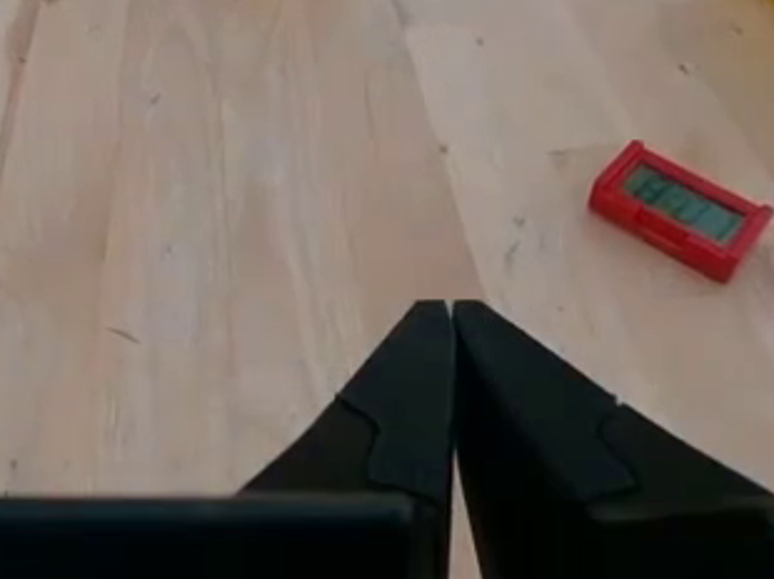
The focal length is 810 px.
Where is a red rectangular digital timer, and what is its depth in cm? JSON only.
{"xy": [672, 205], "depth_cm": 32.3}
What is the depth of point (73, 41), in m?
0.410
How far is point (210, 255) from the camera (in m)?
0.315
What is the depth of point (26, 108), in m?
0.374
